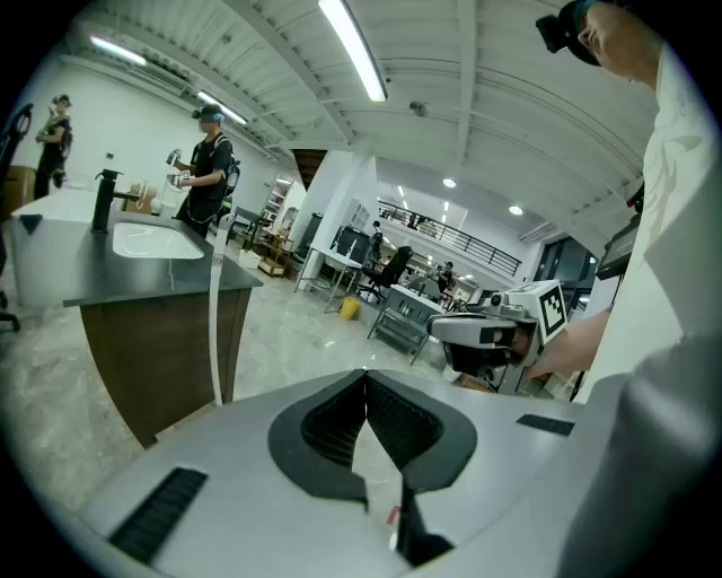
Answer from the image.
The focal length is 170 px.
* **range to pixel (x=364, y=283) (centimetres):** 313.7
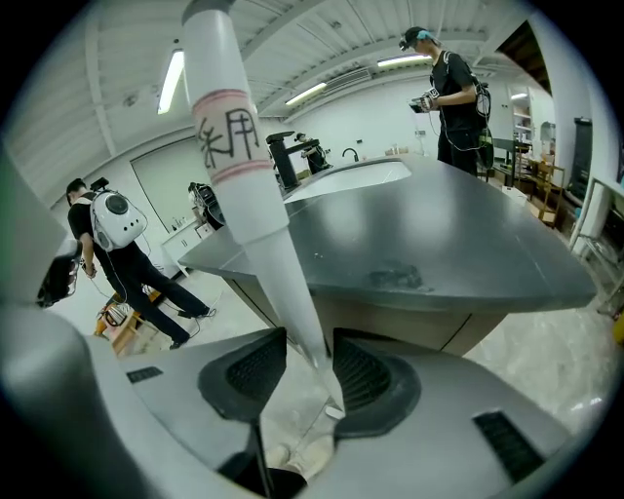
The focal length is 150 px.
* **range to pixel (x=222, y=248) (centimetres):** 17.2
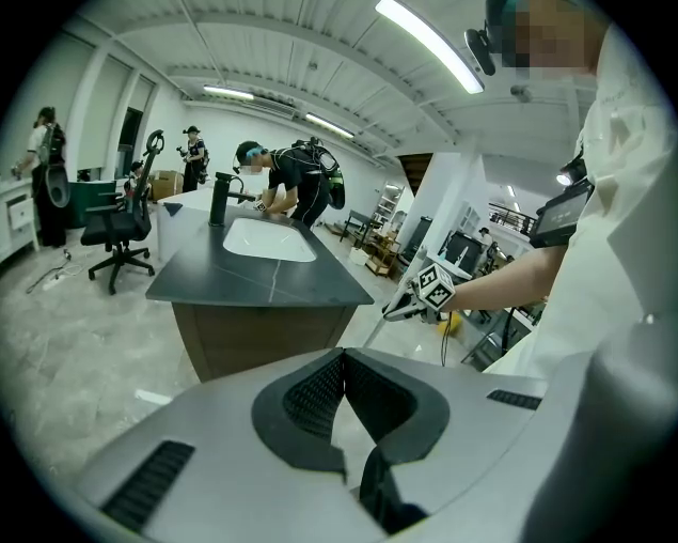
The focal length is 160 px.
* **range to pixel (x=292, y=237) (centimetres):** 68.4
